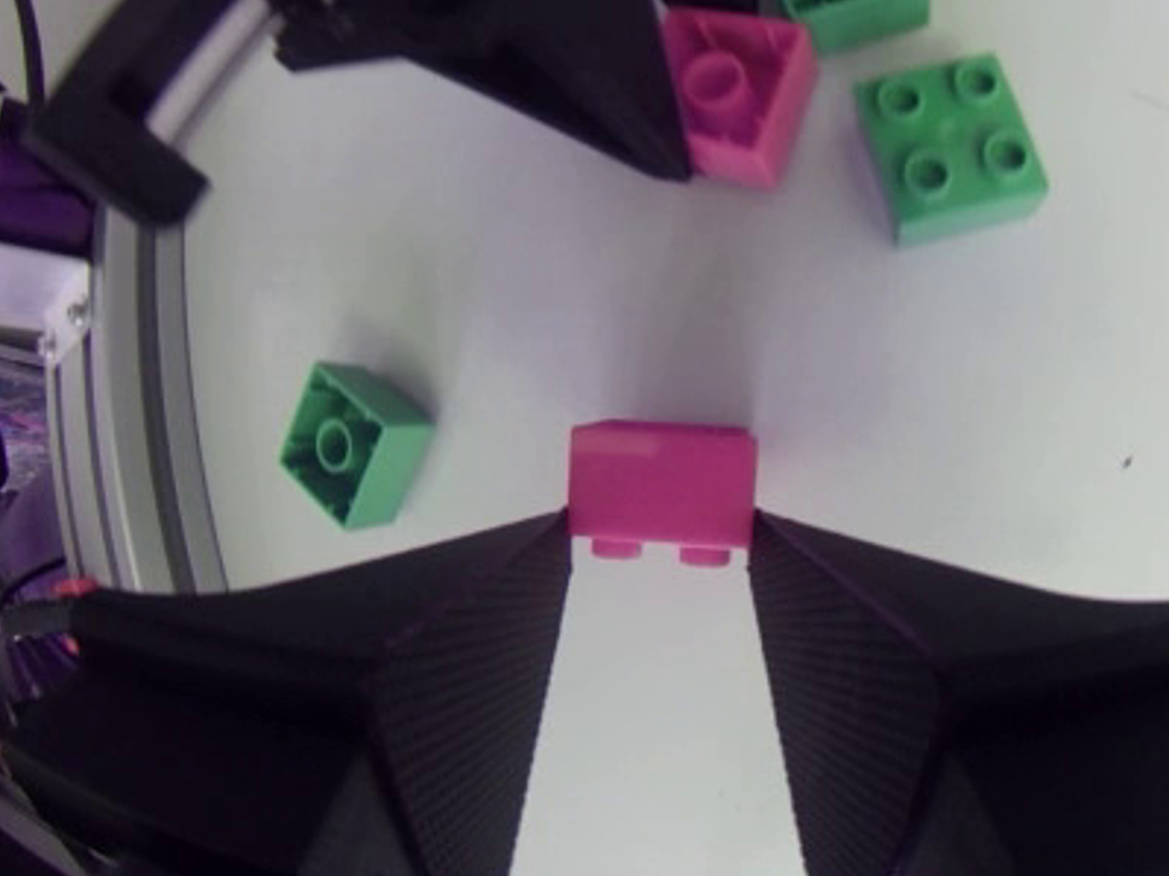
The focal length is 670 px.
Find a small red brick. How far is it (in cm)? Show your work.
Pixel: (660, 473)
Edges: (570, 487), (754, 498)
Apparent size = √((754 - 570)² + (498 - 487)²) = 184 px
True size ≈ 3.0 cm
Distance from the camera = focal length × true size / apparent size = 670 × 3.0 / 184 = 10.9 cm
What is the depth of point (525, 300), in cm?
15.9
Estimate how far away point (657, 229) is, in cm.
15.0
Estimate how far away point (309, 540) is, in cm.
17.8
